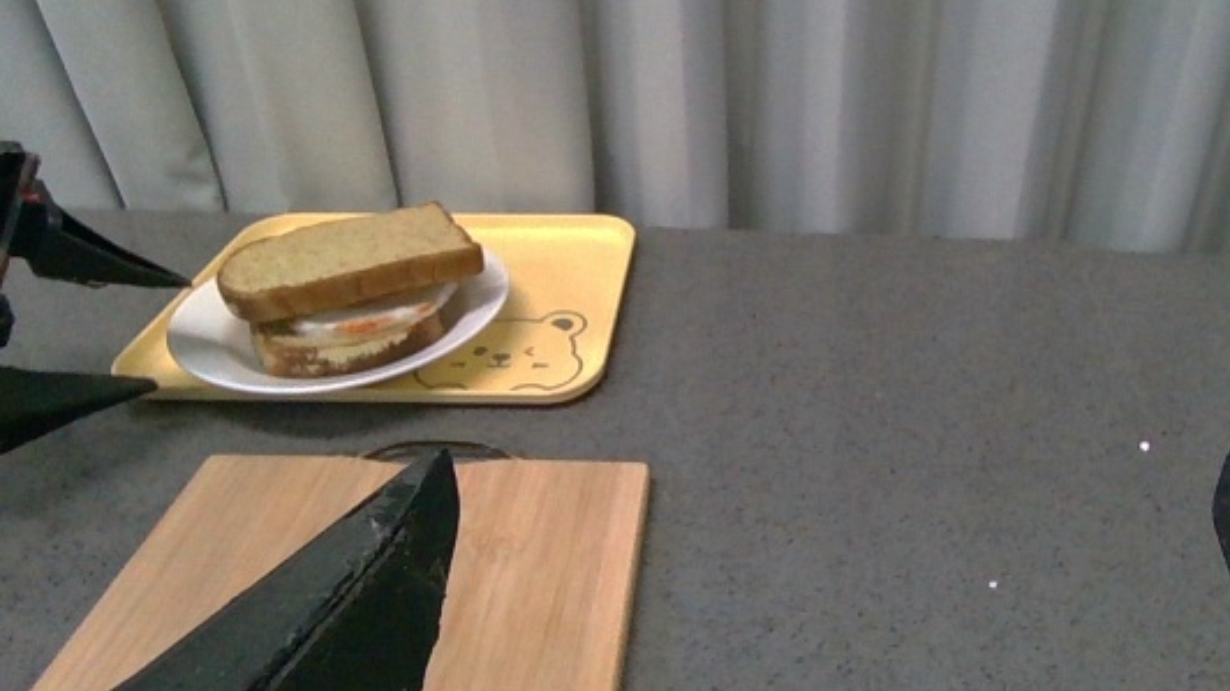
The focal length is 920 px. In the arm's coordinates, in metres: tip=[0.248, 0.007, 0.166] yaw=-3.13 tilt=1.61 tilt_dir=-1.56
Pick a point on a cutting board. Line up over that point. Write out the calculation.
Cutting board: at (509, 602)
Where the gripper would land: below the picture
Error right in the picture: about -0.118 m
Error up in the picture: about 0.211 m
Picture right, in the arm's axes = (cos(yaw), sin(yaw)) = (cos(-3.13), sin(-3.13)) = (-1.000, -0.012)
Picture up, in the arm's axes = (-sin(yaw), cos(yaw)) = (0.012, -1.000)
Move = error right * picture right + error up * picture up = -0.118 * (-1.000, -0.012) + 0.211 * (0.012, -1.000) = (0.121, -0.210) m
New position = tip + move = (0.248, 0.007) + (0.121, -0.210) = (0.369, -0.203) m
Length of the move = sqrt(0.121^2 + (-0.210)^2) = 0.242 m
Lined up already (within 0.02 m)? 0.242 >= 0.02, so no
